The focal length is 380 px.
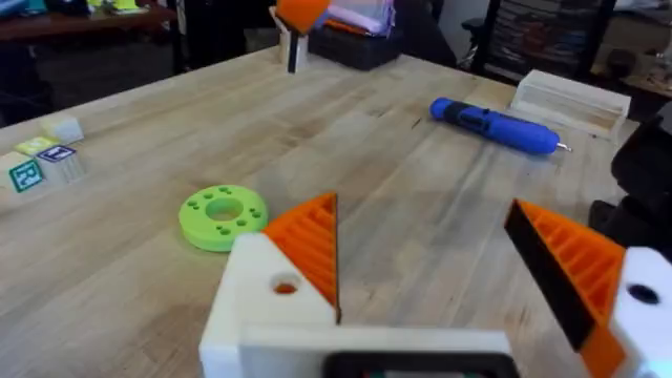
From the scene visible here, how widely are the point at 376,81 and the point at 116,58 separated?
8.288 feet

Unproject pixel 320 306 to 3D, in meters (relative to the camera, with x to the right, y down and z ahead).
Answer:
(-0.003, 0.031, 0.104)

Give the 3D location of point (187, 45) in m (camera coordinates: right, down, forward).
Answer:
(-0.936, -0.947, 2.460)

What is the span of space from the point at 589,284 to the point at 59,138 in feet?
1.84

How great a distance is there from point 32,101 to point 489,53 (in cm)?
173.0

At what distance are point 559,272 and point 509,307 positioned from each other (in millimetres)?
263

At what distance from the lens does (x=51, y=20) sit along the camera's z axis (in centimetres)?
119.0

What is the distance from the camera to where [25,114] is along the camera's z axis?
1.26 meters

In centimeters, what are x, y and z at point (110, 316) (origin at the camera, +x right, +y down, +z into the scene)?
(-17.7, 9.8, 30.4)

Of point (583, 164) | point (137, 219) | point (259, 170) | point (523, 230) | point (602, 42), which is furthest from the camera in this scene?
point (602, 42)

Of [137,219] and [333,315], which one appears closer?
[333,315]

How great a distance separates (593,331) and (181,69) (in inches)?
105.91

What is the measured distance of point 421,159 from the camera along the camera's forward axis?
56.5 cm

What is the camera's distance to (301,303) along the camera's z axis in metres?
0.10

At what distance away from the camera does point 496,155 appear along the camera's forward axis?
598mm

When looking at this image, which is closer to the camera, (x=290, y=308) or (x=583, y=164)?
(x=290, y=308)

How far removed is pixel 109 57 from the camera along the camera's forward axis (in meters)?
2.64

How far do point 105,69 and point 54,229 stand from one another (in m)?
2.53

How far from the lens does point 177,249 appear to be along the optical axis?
0.37 m

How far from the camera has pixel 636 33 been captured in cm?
140.4

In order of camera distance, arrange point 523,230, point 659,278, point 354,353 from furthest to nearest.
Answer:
point 523,230 > point 659,278 > point 354,353

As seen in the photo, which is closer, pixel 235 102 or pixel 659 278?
pixel 659 278

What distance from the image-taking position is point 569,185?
55.3cm
